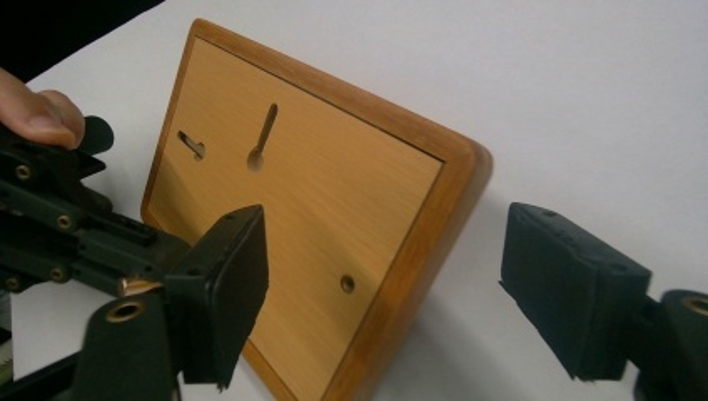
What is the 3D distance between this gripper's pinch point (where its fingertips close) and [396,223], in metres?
0.009

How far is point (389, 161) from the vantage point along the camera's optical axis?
122 millimetres

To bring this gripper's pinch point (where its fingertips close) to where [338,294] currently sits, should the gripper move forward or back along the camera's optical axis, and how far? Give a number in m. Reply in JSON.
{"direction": "forward", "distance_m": 0.020}

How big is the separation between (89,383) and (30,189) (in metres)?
0.133

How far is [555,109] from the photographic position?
0.203m

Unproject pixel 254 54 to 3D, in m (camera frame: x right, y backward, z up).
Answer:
(-0.045, -0.165, 0.067)

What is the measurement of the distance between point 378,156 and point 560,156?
11.6cm

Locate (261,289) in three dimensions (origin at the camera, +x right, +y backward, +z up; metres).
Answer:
(-0.023, -0.092, -0.023)

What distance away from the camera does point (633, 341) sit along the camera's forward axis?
65 millimetres

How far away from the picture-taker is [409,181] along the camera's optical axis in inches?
4.59

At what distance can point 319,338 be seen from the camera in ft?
0.447

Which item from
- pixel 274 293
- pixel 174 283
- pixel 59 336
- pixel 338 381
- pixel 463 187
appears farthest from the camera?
pixel 59 336

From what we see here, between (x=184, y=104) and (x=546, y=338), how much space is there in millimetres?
200

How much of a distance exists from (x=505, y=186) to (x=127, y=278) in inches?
7.00

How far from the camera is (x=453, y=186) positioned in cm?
10.8

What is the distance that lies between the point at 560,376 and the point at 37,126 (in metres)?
0.225

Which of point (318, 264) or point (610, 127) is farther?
point (610, 127)

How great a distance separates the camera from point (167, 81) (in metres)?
0.319

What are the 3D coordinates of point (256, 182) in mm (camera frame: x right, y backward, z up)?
(-44, -163, 8)

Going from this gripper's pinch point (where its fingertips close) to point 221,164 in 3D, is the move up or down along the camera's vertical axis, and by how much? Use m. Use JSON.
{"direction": "up", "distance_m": 0.024}

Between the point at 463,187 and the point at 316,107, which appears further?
the point at 316,107

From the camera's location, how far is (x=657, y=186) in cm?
16.6

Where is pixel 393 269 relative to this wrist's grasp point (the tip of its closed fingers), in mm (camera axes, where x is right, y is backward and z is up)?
(4, -7, -16)

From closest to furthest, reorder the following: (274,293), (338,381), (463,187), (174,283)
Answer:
(174,283) → (463,187) → (338,381) → (274,293)

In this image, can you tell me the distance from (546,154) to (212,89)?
0.176 metres

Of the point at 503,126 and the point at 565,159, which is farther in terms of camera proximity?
the point at 503,126

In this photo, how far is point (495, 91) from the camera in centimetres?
22.1
